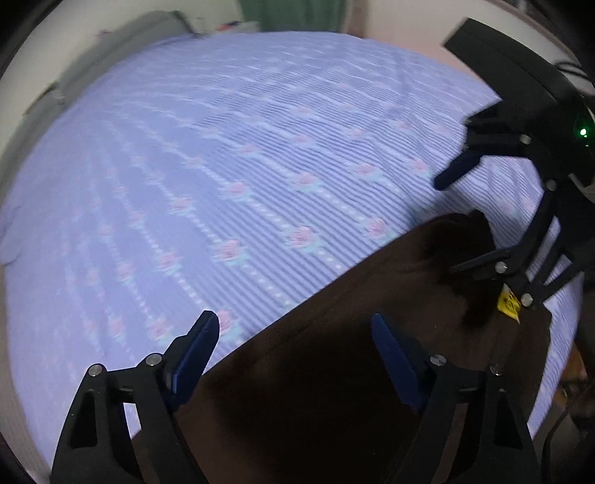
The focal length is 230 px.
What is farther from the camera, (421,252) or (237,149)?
(237,149)

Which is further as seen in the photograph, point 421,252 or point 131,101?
point 131,101

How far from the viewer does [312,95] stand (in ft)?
0.771

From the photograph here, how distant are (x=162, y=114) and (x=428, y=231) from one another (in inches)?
15.38

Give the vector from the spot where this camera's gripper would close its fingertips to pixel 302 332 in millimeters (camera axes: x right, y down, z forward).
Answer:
(5, 12, 1)

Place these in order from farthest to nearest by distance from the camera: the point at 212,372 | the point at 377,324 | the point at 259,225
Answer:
the point at 259,225 → the point at 212,372 → the point at 377,324

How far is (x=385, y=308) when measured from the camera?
0.132m

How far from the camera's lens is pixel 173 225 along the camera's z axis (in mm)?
179

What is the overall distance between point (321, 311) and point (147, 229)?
171mm

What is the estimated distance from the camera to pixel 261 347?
129mm

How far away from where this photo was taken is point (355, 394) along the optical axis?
0.115 m

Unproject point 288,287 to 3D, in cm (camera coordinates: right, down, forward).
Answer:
(-0.4, 2.3, 15.0)

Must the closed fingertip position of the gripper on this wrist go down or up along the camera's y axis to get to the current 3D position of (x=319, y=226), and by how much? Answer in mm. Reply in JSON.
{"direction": "up", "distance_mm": 54}

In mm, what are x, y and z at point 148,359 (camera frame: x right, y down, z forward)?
(-55, 39, 66)

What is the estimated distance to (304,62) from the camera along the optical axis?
0.935 feet

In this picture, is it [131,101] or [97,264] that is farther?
[131,101]

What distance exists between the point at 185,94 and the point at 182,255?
1.049ft

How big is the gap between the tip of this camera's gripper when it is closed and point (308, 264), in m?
0.038

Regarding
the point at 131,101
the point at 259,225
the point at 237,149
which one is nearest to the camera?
the point at 259,225

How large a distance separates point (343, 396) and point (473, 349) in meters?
0.097

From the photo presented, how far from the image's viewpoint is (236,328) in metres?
0.143

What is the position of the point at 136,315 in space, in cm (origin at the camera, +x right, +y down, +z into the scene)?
(-13.0, 5.1, 15.1)

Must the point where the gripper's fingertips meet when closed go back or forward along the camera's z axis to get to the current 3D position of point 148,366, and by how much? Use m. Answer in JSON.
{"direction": "back", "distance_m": 0.068}

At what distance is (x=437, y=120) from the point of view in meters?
0.203

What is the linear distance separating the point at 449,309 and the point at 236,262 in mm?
153

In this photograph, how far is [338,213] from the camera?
16.7 centimetres

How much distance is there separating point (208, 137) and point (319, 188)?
0.148 m
